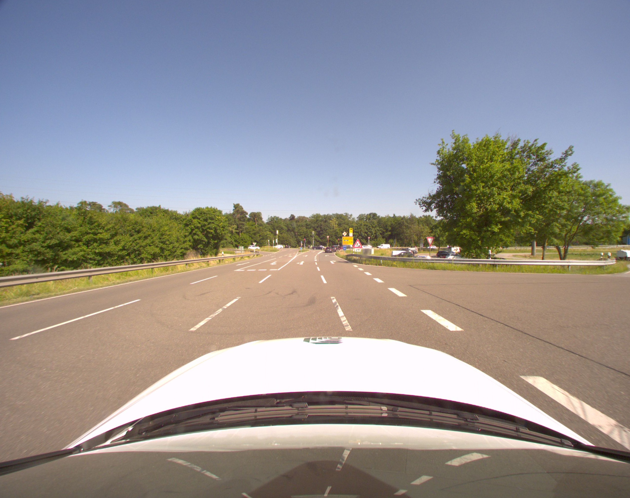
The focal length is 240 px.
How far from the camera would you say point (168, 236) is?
2928 cm

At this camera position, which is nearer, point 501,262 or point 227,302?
point 227,302

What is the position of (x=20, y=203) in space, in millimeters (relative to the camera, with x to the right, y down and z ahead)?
(-20938, -3016, 16491)

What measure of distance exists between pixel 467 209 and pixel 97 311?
62.6ft

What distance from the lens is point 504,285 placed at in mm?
9309

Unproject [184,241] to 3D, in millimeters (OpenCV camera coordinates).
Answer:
(-19347, -840, 33799)

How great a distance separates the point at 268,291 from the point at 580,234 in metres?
34.0

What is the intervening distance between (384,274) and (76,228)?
24.3 m

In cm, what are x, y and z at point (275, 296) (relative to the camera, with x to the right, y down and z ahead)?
(-141, 154, 759)

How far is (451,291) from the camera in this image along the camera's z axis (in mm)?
7976

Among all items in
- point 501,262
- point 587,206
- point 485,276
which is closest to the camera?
point 485,276

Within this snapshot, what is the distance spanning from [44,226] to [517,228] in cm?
3403

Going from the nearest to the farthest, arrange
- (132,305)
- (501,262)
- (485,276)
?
(132,305), (485,276), (501,262)

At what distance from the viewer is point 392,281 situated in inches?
411

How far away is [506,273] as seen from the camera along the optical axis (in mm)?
13141

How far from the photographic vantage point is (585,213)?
22.2 metres

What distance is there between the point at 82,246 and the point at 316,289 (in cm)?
2220

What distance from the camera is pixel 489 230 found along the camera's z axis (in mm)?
17500

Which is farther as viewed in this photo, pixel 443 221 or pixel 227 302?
pixel 443 221

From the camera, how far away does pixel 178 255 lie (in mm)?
32864

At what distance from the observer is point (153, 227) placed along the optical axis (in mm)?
28712

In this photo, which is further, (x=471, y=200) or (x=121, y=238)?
(x=121, y=238)

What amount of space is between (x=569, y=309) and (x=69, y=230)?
2874 cm
